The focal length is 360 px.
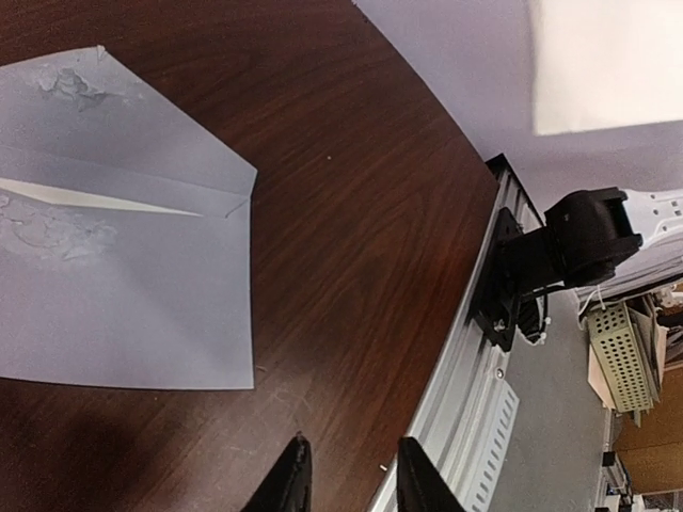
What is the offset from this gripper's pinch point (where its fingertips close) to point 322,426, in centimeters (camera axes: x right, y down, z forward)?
(-1.7, 3.7, 9.7)

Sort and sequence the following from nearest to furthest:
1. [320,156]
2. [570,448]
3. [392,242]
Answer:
[320,156] < [392,242] < [570,448]

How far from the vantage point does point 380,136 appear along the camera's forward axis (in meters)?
0.317

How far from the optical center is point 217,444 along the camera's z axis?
0.493 feet

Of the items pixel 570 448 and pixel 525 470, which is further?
pixel 570 448

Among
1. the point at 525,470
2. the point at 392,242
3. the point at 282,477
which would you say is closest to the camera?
the point at 282,477

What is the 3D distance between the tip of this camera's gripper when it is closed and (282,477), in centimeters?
2.9

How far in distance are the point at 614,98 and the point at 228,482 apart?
1.923 ft

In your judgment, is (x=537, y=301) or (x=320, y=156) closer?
(x=320, y=156)

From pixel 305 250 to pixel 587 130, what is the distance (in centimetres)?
46.3

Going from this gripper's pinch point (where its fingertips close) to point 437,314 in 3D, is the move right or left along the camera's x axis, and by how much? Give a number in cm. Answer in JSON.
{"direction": "right", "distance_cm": 7.0}

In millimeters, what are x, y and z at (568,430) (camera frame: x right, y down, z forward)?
(300, 225, 397)

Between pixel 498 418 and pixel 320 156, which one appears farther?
pixel 498 418

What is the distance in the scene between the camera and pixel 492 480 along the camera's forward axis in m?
0.265

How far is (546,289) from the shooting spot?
1.151 feet

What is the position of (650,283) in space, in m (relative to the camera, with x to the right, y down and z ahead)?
(0.504, 0.027, 0.458)

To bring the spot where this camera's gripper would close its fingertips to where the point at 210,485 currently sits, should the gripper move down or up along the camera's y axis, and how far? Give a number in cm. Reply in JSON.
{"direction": "down", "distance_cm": 5.1}

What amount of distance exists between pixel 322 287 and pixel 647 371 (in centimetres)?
66.6

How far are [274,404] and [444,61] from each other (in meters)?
0.467

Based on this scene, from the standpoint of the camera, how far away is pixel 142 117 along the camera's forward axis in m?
0.174

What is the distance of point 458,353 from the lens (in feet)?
0.944

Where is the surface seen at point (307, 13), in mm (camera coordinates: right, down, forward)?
(-46, -273, 319)

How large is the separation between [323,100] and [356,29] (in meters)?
0.175

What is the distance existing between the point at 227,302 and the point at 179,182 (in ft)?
0.236

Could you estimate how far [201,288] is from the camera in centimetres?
17.2

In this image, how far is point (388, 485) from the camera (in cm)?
20.3

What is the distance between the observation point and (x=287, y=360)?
191 mm
